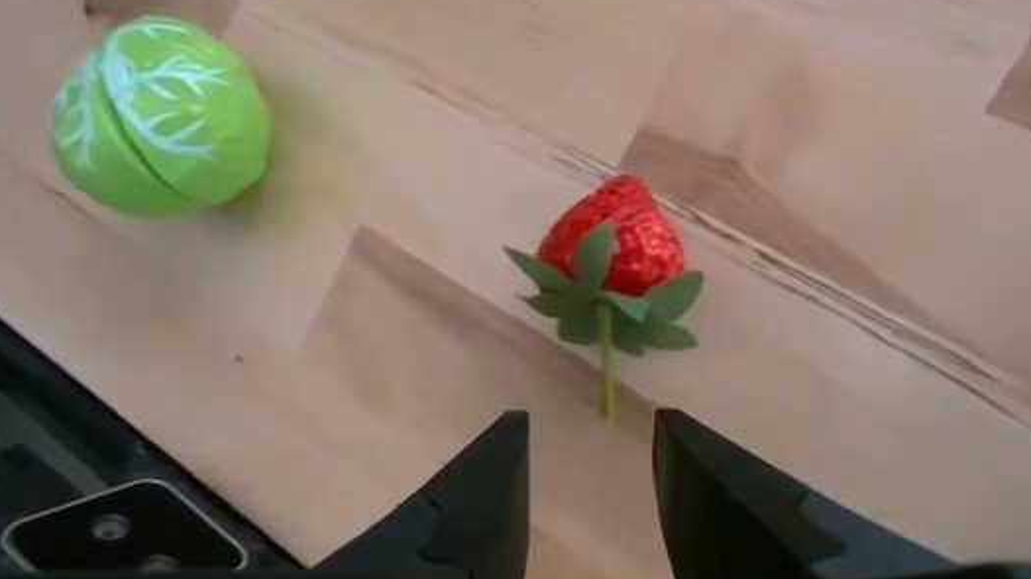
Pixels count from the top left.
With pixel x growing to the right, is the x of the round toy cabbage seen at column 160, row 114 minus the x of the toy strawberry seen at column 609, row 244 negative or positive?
negative
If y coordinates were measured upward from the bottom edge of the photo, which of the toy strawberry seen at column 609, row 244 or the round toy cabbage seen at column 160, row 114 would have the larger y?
the round toy cabbage
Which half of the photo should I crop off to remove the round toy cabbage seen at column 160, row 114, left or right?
left
